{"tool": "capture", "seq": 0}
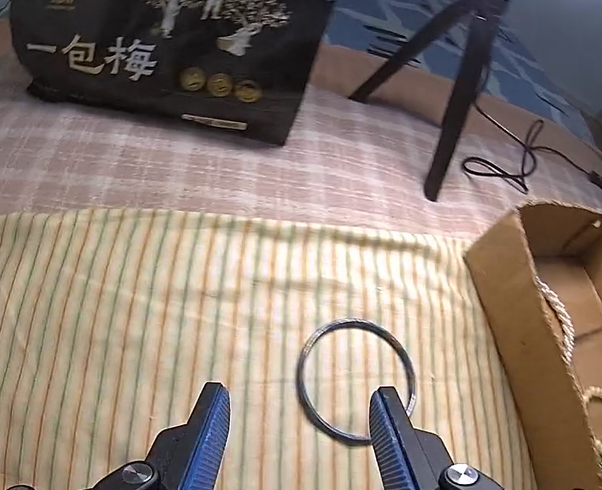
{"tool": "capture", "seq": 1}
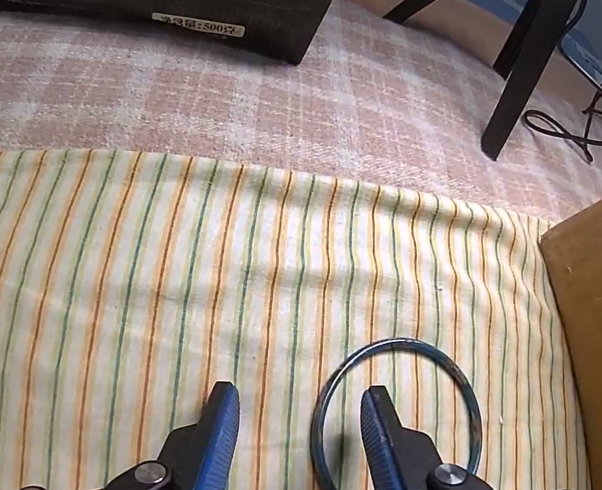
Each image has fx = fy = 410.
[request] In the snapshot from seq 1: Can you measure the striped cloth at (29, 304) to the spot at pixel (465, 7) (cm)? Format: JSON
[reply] {"estimate_cm": 41.6}
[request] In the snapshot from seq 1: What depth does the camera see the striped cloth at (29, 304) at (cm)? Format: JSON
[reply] {"estimate_cm": 10.9}
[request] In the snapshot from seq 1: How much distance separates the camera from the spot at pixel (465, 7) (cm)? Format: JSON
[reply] {"estimate_cm": 33.0}
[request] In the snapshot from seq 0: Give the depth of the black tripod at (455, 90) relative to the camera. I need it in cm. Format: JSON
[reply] {"estimate_cm": 29.0}
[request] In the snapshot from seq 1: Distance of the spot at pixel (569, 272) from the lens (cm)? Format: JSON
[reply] {"estimate_cm": 17.3}
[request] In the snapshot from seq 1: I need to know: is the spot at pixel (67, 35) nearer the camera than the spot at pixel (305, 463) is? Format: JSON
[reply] {"estimate": false}
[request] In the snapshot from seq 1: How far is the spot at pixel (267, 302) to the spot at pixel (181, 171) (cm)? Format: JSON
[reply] {"estimate_cm": 5.8}
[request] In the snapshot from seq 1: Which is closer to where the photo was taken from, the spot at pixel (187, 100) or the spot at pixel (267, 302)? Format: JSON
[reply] {"estimate": "spot at pixel (267, 302)"}
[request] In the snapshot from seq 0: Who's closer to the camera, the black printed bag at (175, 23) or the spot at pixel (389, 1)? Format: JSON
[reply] {"estimate": "black printed bag at (175, 23)"}
